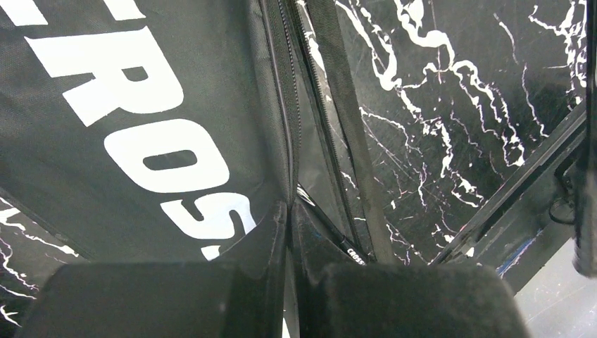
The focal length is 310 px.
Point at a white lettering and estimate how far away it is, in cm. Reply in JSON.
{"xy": [100, 54], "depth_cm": 16.3}
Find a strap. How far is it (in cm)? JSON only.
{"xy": [353, 124], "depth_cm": 23.1}
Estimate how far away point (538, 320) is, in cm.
41.5
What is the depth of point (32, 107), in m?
0.16
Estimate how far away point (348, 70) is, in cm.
21.7
